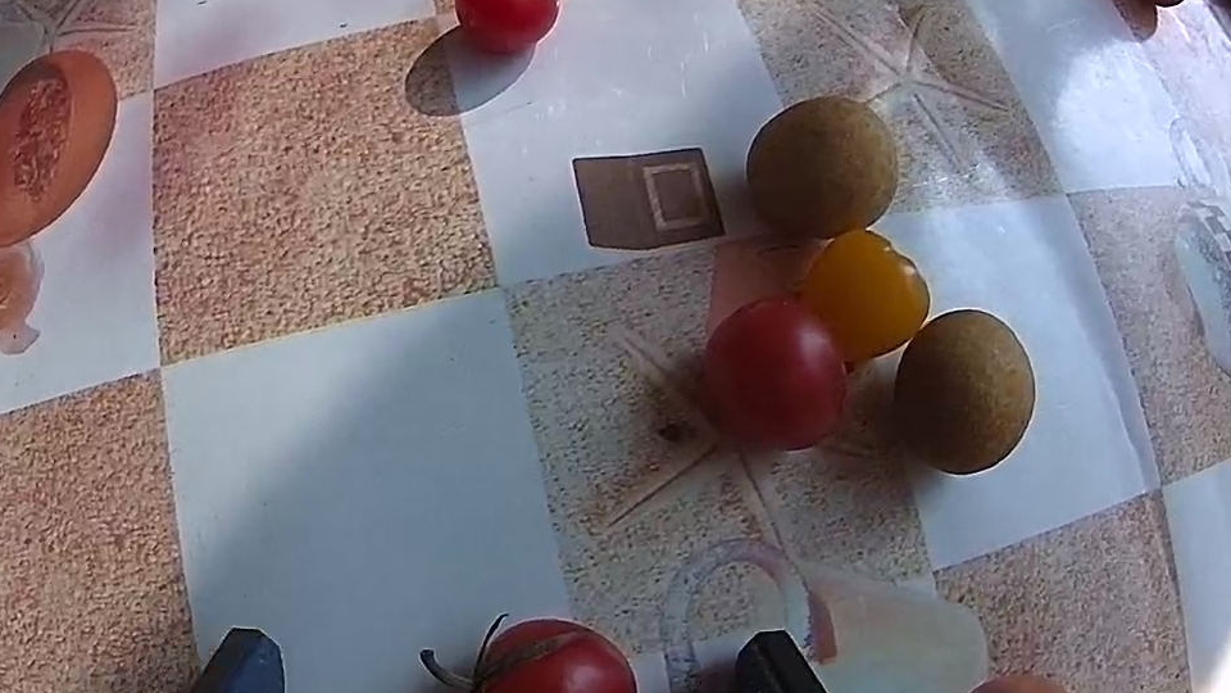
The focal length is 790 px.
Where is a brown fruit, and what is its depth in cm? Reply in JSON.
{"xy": [820, 162], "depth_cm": 11.7}
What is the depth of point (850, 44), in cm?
14.3
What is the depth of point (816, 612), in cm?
12.0
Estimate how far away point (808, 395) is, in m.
0.11
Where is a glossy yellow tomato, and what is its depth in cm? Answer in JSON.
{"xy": [863, 290], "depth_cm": 11.5}
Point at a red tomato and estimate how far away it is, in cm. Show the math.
Location: (770, 359)
Endpoints: (774, 297), (774, 448)
Size in pixels = 448 - 297 = 151 px
Physical size ≈ 2.3 cm
Distance from the camera = focal length · physical size / size in pixels = 790 · 2.3 / 151 = 12.0 cm
